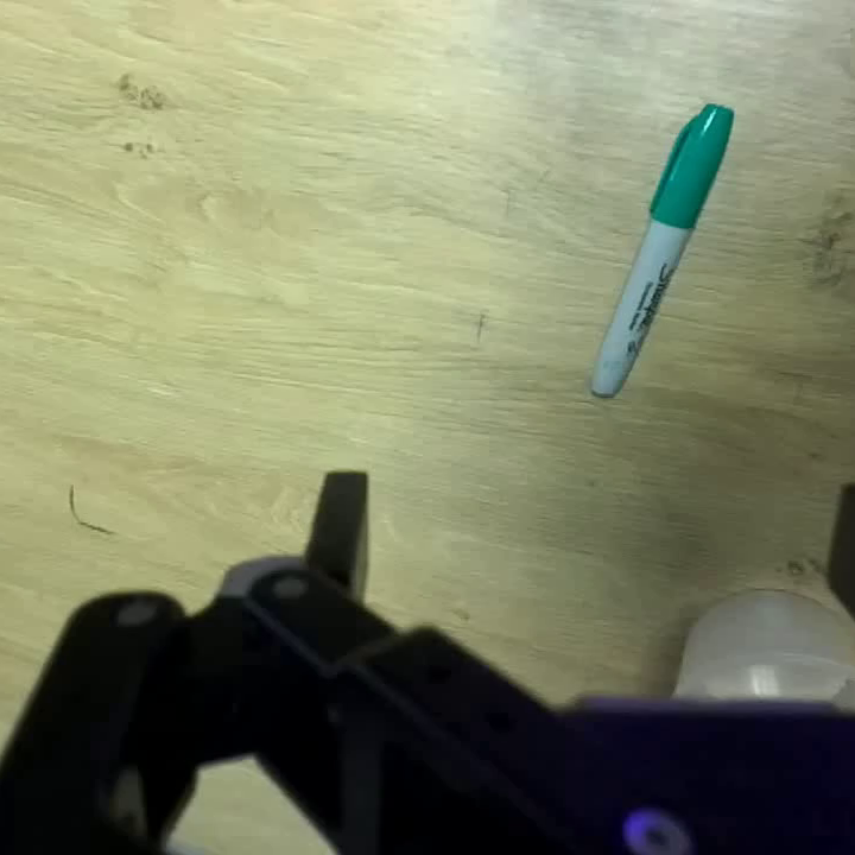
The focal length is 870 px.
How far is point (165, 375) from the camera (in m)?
0.495
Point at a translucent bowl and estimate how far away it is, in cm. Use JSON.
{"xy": [768, 648], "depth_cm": 41.5}
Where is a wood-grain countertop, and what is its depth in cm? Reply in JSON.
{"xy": [69, 358], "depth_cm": 50.5}
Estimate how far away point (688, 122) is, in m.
0.368
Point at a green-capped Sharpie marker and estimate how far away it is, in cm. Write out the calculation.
Position in the image: (658, 254)
Endpoints: (604, 396), (716, 105)
Span in pixels = sqrt((716 - 604)^2 + (396 - 105)^2) = 312 px
Real span: about 14.1 cm
Distance = focal length * real span / span in pixels = 870 * 14.1 / 312 = 39.3 cm
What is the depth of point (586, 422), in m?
0.444
